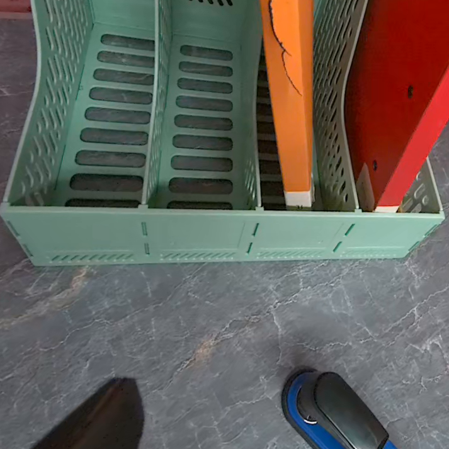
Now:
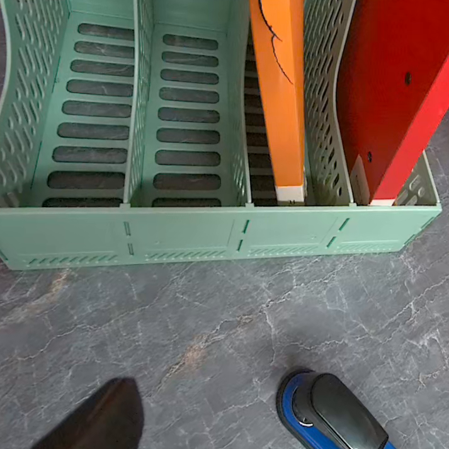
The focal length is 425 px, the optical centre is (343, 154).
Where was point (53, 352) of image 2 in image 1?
[72, 345]
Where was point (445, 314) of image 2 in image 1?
[448, 320]
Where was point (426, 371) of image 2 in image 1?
[428, 375]
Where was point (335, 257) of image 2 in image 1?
[341, 262]
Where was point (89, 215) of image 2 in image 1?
[109, 214]
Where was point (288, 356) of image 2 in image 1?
[293, 355]
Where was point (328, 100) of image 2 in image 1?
[336, 110]
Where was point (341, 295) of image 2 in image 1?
[346, 298]
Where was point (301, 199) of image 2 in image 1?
[308, 205]
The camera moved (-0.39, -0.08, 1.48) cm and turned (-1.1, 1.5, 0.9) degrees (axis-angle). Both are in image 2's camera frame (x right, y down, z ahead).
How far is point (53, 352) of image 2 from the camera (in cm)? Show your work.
In image 1: (72, 345)
Lens distortion: small, but non-square pixels can throw off triangulation
Depth ≈ 29.7 cm
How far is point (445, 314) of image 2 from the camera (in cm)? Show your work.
In image 1: (448, 320)
Lens distortion: small, but non-square pixels can throw off triangulation
Depth ≈ 41.1 cm
